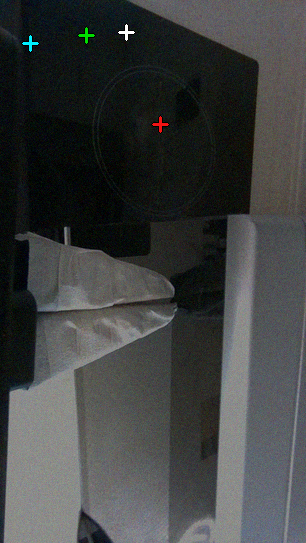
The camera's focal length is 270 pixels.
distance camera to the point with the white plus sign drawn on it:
12in
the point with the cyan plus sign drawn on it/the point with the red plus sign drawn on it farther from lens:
the point with the red plus sign drawn on it
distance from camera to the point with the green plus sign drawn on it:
11in
